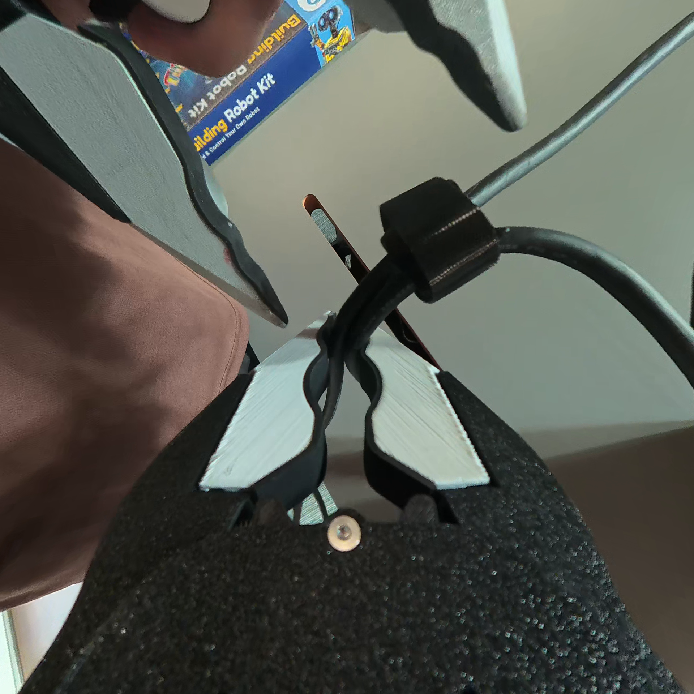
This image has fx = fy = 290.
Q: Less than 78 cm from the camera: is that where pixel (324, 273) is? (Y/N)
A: Y.
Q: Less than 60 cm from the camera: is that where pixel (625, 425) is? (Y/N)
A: Y.
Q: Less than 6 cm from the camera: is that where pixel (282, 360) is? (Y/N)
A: N.
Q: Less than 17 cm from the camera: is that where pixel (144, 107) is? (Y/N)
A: Y.
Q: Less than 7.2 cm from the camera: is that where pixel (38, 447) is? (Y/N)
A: N.
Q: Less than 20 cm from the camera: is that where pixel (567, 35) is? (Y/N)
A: N.
